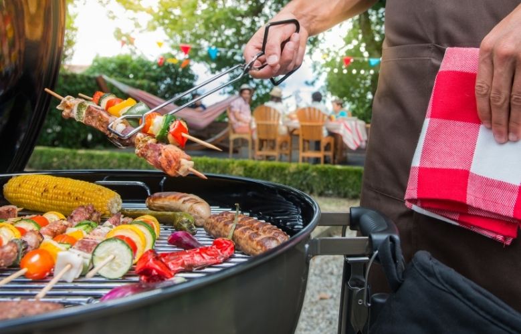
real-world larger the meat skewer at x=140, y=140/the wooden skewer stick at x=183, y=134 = meat skewer
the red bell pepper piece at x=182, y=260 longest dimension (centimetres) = 13
